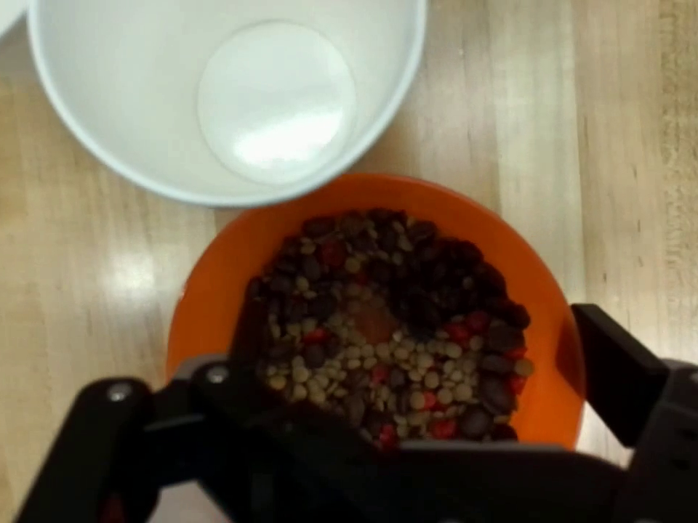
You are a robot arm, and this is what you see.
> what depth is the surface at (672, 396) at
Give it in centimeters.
11.1 centimeters.
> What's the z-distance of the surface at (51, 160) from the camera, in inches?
8.2 inches.
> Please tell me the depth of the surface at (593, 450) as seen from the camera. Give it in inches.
7.6 inches.
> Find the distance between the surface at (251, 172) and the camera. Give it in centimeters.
17.6 centimeters.
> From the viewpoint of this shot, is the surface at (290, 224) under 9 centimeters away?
No.
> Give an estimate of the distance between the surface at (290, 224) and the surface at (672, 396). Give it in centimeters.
11.7 centimeters.
